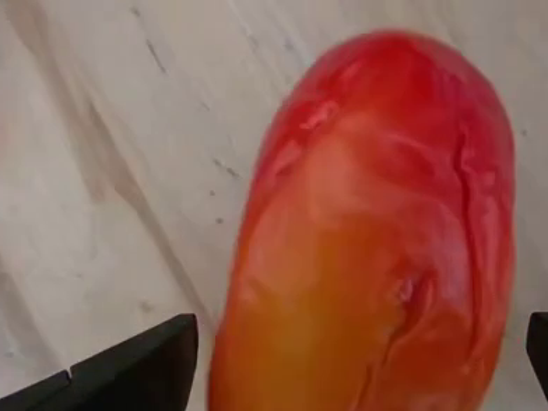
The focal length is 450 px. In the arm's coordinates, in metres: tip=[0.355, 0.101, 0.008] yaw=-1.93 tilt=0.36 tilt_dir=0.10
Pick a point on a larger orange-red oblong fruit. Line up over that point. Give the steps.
Larger orange-red oblong fruit: at (357, 252)
Where the gripper would land: (361, 330)
Gap right in the image ≈ 0.002 m
Gap up in the image ≈ 0.020 m
Image right, in the arm's axes = (cos(yaw), sin(yaw)) = (cos(-1.93), sin(-1.93)) = (-0.352, -0.936)
Image up, in the arm's axes = (-sin(yaw), cos(yaw)) = (0.936, -0.352)
Move = gap right × image right + gap up × image up = 0.002 × (-0.352, -0.936) + 0.020 × (0.936, -0.352) = (0.018, -0.009) m
New position = tip + move = (0.355, 0.101) + (0.018, -0.009) = (0.373, 0.092) m
Length of the move = √(0.018² + (-0.009)²) = 0.02012 m
Lined up before the move (within 0.02 m)? 0.02012 ≥ 0.02, so no
